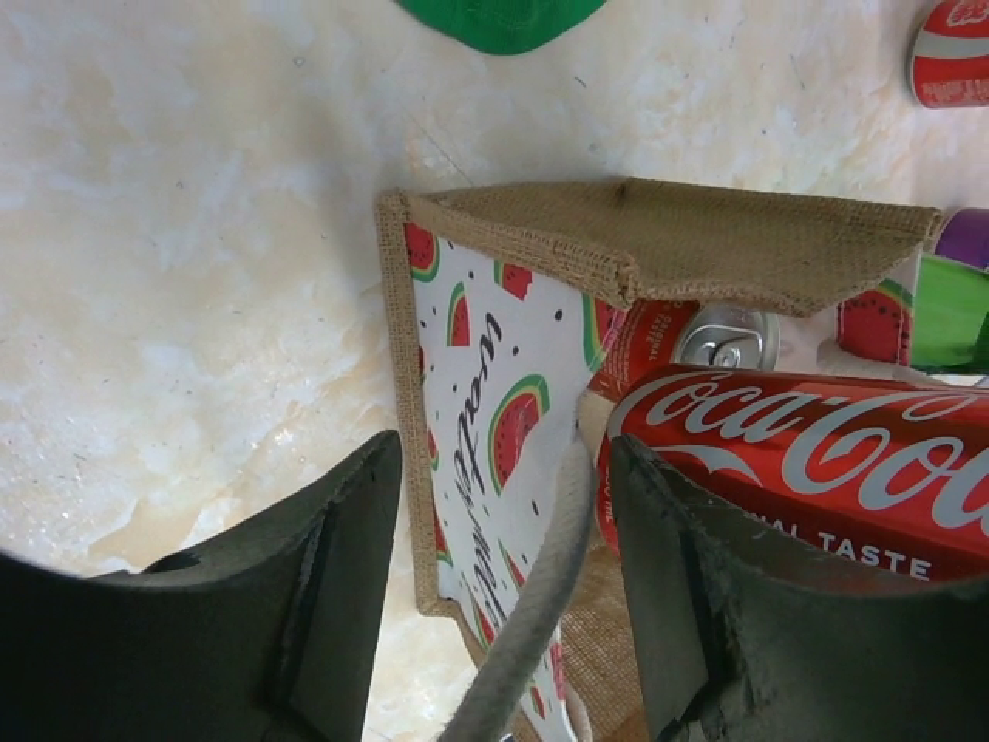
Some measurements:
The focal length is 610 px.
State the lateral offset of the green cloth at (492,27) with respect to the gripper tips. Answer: 0.3 inches left
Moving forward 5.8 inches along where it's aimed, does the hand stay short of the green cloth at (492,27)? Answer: yep
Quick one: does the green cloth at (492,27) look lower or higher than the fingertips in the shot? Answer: higher
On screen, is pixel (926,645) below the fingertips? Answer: yep
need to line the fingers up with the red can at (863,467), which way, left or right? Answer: right
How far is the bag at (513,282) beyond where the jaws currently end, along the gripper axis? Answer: 2.1 inches
